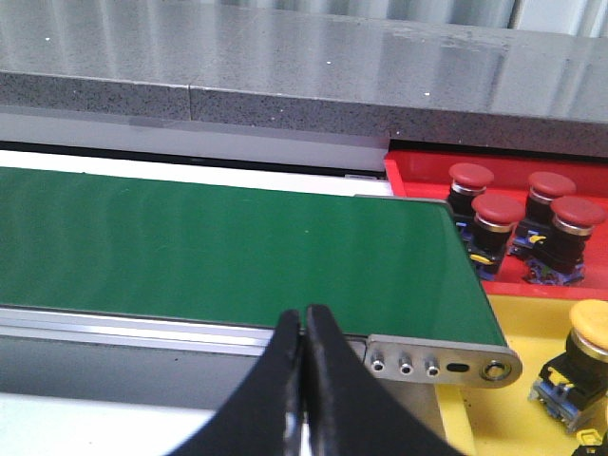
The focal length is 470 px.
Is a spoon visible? no
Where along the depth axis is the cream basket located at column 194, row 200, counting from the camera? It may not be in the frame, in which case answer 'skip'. skip
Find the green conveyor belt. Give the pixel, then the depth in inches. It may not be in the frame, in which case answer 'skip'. column 219, row 247, 12.0 inches
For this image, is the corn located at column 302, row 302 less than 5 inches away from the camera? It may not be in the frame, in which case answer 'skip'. skip
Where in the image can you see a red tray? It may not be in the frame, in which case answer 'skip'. column 423, row 181
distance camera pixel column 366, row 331 about 9.8 inches
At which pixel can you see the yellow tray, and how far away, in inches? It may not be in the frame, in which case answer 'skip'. column 518, row 324, 13.7 inches
